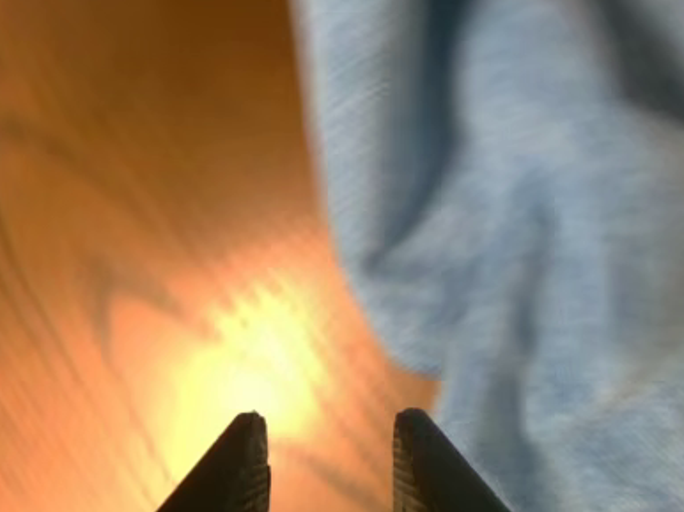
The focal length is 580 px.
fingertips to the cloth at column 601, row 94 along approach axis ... 12.1 centimeters
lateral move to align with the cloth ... 9.1 centimeters right
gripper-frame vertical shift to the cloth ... 3.7 centimeters up
